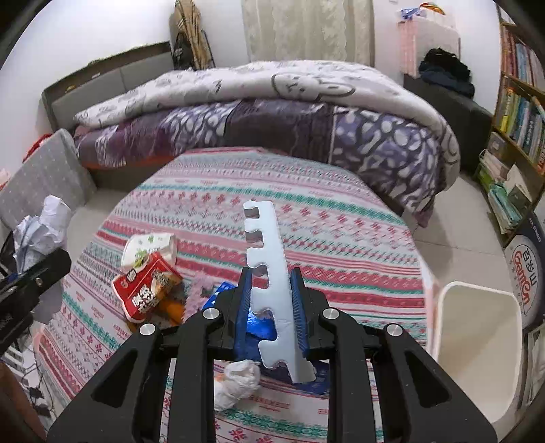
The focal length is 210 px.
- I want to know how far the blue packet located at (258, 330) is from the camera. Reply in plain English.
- About 16.8 centimetres from the camera.
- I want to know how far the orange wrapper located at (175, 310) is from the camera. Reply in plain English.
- About 21.9 centimetres from the camera.
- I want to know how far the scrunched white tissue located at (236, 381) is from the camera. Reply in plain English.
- About 14.3 centimetres from the camera.
